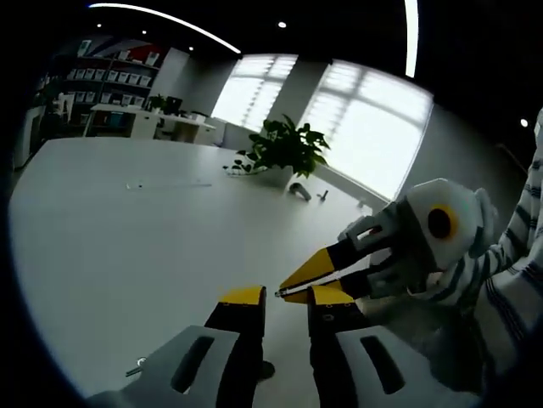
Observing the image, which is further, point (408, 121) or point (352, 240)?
point (408, 121)

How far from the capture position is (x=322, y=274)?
13.2cm

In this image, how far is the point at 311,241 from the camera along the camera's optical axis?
523 millimetres

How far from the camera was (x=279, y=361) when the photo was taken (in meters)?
0.170

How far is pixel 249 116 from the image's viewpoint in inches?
122.83

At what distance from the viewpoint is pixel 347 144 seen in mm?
2311

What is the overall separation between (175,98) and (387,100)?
3673mm

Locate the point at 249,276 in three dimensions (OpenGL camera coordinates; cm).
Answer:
(-6.0, -12.0, -29.7)

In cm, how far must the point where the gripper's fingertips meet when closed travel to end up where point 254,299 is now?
3.3

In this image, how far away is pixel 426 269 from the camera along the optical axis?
11.6 centimetres

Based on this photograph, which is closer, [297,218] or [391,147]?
[297,218]

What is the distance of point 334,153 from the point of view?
7.915ft

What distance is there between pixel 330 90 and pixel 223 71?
9.641ft

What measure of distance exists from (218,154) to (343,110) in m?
2.087

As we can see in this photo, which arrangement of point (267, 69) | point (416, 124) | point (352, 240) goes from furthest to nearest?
point (267, 69) → point (416, 124) → point (352, 240)

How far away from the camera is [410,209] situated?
123 millimetres

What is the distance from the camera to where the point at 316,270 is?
5.26 inches

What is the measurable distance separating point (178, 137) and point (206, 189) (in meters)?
3.364

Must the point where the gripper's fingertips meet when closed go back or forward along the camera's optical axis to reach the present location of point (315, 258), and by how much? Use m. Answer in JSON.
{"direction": "forward", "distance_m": 0.022}

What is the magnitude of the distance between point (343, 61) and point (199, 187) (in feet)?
10.052

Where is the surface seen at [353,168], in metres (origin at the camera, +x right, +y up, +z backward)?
(0.961, 0.544, -2.318)

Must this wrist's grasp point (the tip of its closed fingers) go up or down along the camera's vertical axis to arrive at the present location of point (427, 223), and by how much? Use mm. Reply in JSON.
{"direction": "up", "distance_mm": 46}

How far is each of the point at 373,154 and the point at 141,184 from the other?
2495 mm

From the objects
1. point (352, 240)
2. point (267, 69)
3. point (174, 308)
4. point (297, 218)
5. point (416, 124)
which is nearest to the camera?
point (352, 240)

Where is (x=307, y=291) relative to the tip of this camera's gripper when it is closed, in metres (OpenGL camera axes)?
(0.014, -0.004, -0.009)

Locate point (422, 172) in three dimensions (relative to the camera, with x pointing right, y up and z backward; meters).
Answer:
(1.832, 0.477, -1.834)

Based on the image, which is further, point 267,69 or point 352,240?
point 267,69
